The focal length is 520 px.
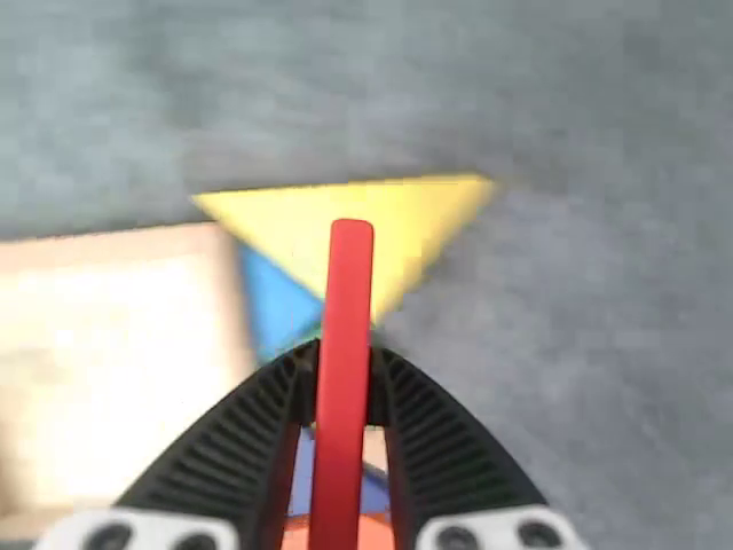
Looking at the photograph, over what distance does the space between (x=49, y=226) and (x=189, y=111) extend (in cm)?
6.9

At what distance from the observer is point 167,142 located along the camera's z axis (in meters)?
0.180

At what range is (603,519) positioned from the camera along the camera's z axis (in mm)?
197

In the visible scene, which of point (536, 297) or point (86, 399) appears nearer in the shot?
point (536, 297)

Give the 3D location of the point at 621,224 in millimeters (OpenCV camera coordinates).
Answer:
(86, -15, 173)

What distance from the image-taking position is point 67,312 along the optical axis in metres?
0.191

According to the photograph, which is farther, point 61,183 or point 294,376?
point 61,183

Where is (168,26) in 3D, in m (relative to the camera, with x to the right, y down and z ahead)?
(-0.062, -0.079, 0.171)

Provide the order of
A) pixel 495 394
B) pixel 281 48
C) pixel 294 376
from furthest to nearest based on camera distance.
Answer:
pixel 495 394, pixel 281 48, pixel 294 376

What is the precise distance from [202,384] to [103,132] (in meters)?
0.096

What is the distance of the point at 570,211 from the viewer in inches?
6.83

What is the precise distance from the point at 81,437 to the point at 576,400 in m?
0.193

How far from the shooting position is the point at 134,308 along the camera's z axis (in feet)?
0.615

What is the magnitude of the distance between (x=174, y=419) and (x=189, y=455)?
0.417 ft

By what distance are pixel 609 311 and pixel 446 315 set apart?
56 millimetres

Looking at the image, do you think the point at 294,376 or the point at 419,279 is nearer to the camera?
the point at 294,376

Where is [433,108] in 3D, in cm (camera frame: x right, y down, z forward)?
(2.4, -5.2, 16.9)

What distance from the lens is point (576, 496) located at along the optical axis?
0.196m

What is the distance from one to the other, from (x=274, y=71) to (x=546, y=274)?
0.375 feet

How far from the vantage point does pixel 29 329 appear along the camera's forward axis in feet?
0.645

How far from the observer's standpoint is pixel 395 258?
0.176 meters

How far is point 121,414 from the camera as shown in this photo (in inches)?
8.08

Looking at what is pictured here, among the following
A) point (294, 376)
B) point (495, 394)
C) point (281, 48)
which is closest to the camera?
point (294, 376)
